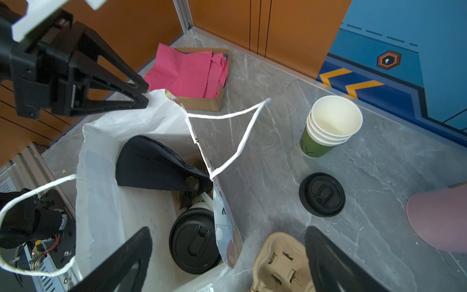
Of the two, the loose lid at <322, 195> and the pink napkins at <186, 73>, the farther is the pink napkins.
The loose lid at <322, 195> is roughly 9.1 centimetres across.
